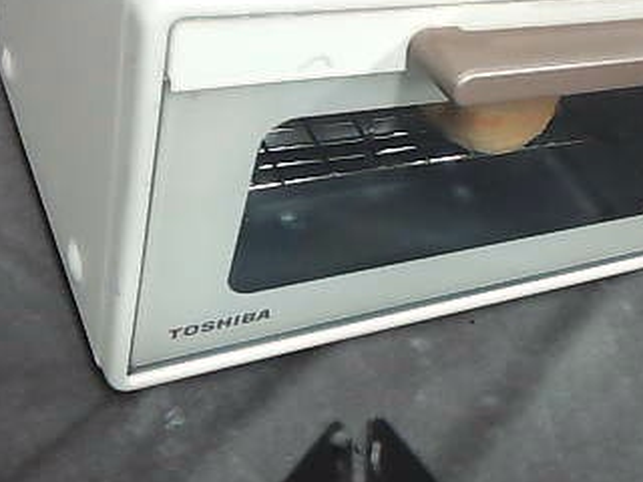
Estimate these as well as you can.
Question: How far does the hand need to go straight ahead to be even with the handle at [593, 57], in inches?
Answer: 6.7 in

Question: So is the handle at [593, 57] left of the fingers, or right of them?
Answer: Right

